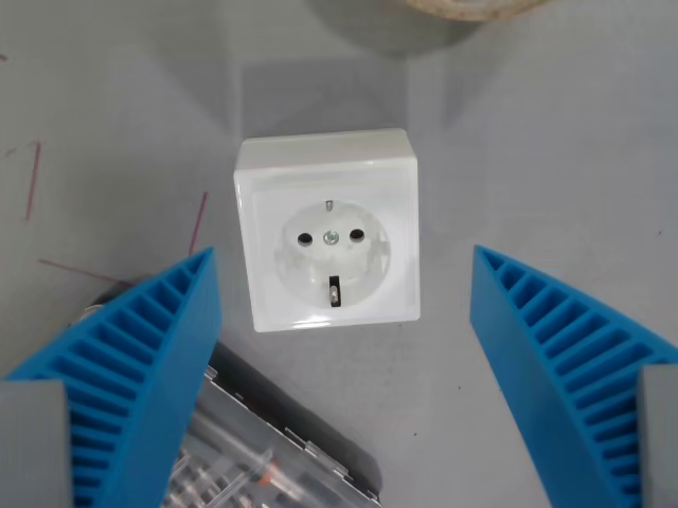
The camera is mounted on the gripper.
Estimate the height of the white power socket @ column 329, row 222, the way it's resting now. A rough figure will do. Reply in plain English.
It stands 5 cm high.
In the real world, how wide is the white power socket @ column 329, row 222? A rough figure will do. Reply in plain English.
About 6 cm.
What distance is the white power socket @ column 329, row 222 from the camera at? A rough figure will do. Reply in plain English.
It's roughly 23 cm from the lens.
